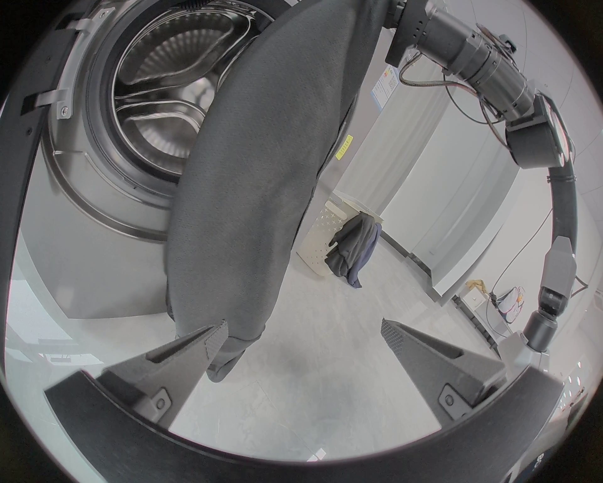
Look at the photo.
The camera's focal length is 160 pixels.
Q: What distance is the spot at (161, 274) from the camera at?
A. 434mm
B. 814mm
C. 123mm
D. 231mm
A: D.
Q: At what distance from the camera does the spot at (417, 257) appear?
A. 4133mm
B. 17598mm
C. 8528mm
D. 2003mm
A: D.
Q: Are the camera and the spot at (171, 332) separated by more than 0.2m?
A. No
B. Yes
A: B.
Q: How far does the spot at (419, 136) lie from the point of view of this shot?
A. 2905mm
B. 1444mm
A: B.
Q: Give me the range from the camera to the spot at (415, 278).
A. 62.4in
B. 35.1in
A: A.
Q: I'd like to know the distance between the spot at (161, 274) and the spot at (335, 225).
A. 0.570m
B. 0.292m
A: A.
